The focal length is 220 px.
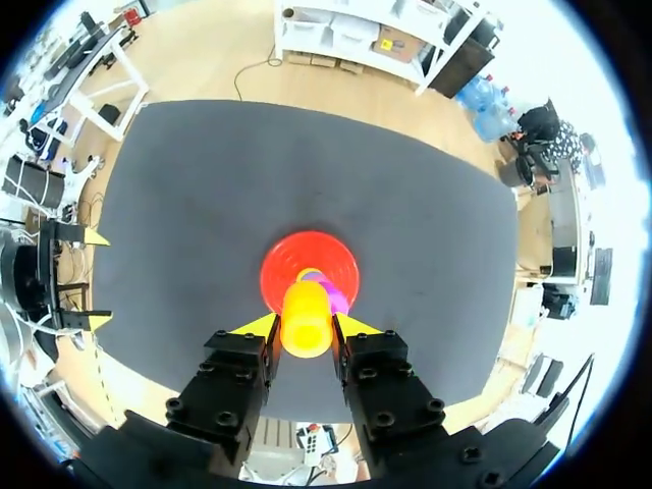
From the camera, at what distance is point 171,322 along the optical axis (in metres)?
0.34

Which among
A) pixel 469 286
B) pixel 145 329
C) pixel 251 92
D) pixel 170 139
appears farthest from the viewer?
pixel 251 92

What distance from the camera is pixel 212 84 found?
1.13 m

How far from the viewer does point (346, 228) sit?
387 millimetres

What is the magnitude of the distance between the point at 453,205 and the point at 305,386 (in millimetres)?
507

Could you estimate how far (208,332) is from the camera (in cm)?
34.6

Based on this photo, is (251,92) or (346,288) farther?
(251,92)

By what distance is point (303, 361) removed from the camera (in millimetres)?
360

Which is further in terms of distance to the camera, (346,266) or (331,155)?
(331,155)

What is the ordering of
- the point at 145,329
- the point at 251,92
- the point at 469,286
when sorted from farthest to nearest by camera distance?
the point at 251,92 > the point at 469,286 > the point at 145,329

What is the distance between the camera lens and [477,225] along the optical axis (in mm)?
422

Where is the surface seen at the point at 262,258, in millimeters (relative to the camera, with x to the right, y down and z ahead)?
(-90, 35, 368)

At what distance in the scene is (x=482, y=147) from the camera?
123.5cm

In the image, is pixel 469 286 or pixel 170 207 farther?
pixel 469 286

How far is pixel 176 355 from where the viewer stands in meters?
0.33

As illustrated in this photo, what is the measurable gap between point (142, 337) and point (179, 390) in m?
0.15

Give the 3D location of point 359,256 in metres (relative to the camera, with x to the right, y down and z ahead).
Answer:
(0.082, 0.033, 0.385)

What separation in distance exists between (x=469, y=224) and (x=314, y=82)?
1.31 meters

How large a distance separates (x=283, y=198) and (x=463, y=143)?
5.147 ft

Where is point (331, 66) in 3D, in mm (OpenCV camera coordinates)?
(127, -1220, 1173)

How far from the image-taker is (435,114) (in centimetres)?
120.9

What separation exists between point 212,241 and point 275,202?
136mm

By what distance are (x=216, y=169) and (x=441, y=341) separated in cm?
60.8
